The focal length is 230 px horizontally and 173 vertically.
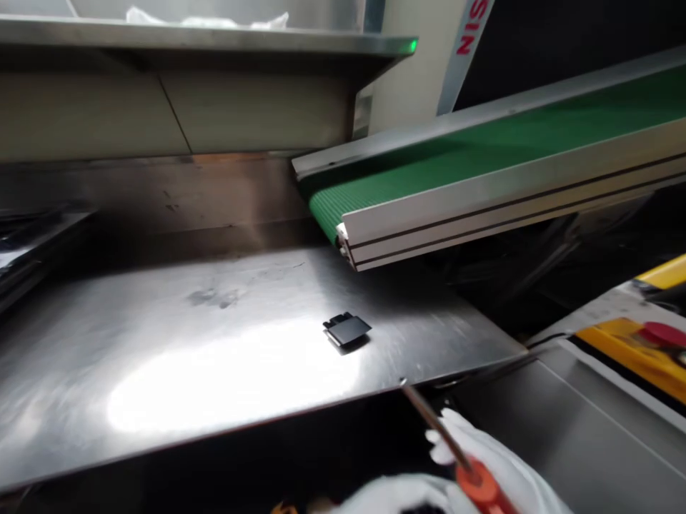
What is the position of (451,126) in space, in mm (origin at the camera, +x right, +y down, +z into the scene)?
(231, -377, 531)

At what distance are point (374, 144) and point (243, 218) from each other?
0.40m

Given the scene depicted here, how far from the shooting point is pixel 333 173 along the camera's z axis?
1.591ft

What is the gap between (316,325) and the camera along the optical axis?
33.3 cm

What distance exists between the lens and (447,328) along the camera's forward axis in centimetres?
34.4

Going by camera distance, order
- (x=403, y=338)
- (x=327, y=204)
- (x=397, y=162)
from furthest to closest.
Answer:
(x=397, y=162) → (x=327, y=204) → (x=403, y=338)

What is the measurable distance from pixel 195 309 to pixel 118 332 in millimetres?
106

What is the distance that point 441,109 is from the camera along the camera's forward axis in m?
0.61

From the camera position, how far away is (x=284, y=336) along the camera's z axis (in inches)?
12.18

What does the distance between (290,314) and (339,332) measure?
0.09 metres

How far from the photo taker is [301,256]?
1.628ft

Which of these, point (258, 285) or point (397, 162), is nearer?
point (258, 285)

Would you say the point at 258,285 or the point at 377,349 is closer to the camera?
the point at 377,349

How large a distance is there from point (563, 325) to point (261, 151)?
0.77 meters

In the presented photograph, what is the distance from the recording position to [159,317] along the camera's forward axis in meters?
0.32

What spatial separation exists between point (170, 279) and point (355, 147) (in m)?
0.54

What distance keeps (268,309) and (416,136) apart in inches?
21.92

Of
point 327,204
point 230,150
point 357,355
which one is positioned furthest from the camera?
point 230,150

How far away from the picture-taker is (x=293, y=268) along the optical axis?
44.6 centimetres

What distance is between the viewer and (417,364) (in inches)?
11.55

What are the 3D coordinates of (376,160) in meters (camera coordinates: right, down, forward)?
(0.065, -0.259, 0.472)

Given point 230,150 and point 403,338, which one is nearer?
point 403,338

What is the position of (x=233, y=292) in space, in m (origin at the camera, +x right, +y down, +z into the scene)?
(-0.193, 0.083, 0.378)
